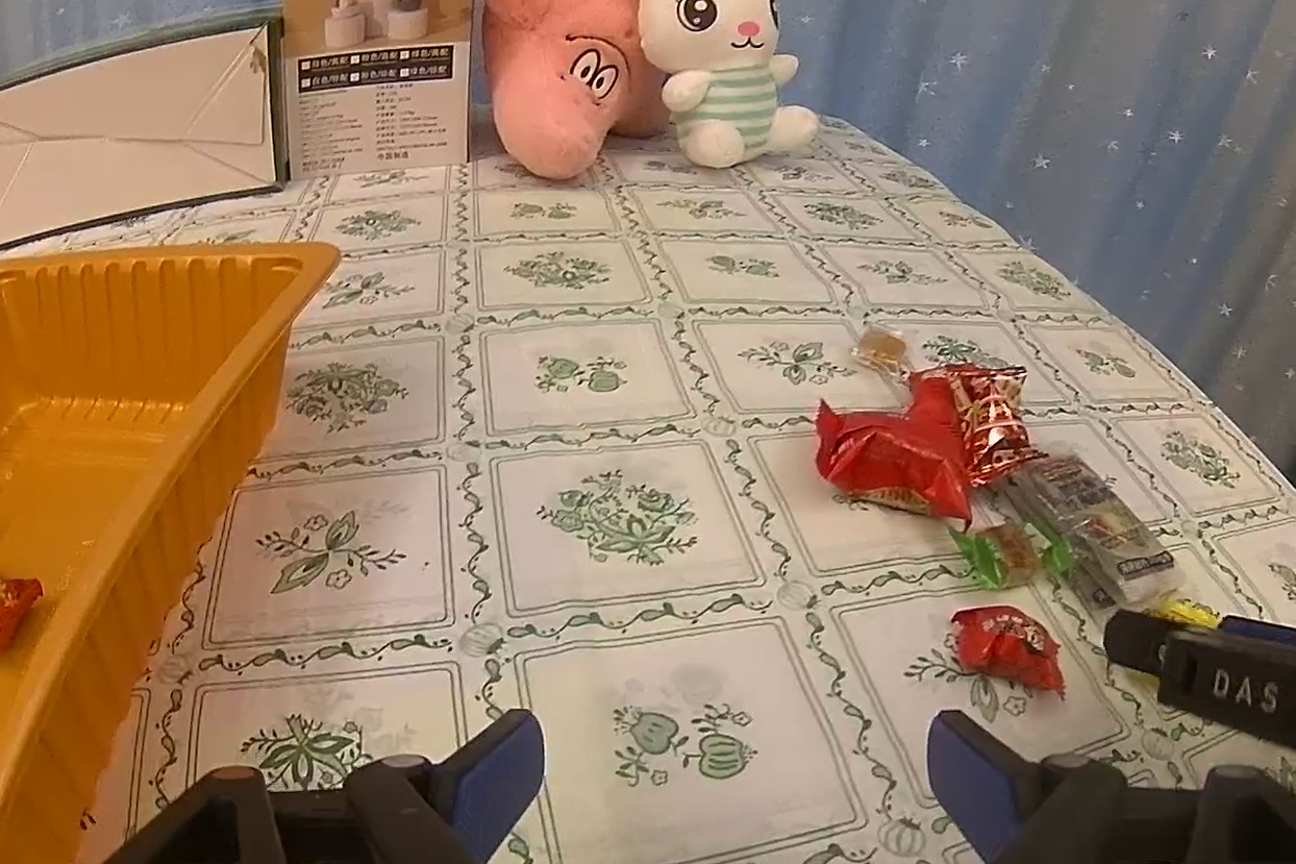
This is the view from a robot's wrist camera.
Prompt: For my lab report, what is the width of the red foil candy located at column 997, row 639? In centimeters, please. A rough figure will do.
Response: 2

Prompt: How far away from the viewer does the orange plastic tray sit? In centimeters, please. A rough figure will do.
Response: 26

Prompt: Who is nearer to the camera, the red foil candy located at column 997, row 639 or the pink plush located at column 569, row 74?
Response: red foil candy

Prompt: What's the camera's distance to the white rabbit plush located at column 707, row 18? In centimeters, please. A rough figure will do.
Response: 45

